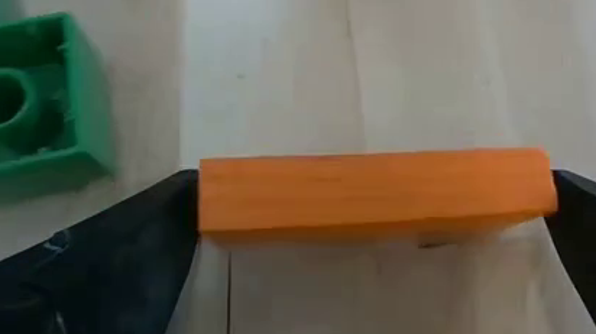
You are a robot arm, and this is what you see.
Question: How close are the fingertips to the orange bar block, distance-wise? Roughly is fine. Reply in plain English.
Answer: The gap between the jaw tips and the orange bar block is about 0.02 m.

